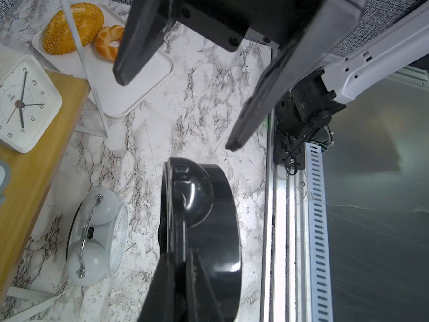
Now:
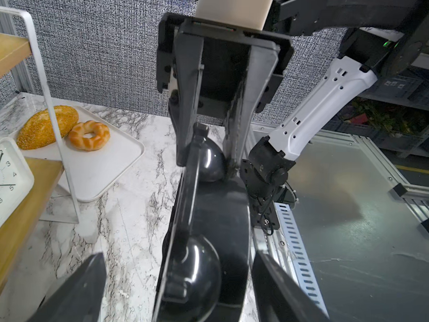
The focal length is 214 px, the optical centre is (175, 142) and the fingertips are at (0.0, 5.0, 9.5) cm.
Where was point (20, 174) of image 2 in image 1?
[48, 93]
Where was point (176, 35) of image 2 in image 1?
out of view
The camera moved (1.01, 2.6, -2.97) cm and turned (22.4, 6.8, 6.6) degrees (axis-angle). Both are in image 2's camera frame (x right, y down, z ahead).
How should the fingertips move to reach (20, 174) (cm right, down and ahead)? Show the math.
Match in image 1: (48, 93)
Lens distortion: small, but non-square pixels can throw off triangulation
Depth: about 26.9 cm
Right of the camera: about -19.7 cm
Down from the camera: about 3.8 cm
Offset = (right, down, depth) - fingertips = (-19.7, 3.8, 26.9) - (0.0, 5.0, 9.5) = (-19.7, -1.2, 17.4) cm
Is that point where the fingertips would close? no
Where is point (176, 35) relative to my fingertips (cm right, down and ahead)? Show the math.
Match in image 1: out of view, so can't triangulate
Depth: about 14.3 cm
Right of the camera: about 0.1 cm
Down from the camera: about -6.7 cm
Offset = (right, down, depth) - fingertips = (0.1, -6.7, 14.3) - (0.0, 5.0, 9.5) = (0.1, -11.7, 4.8) cm
Is that point where the fingertips would close? no
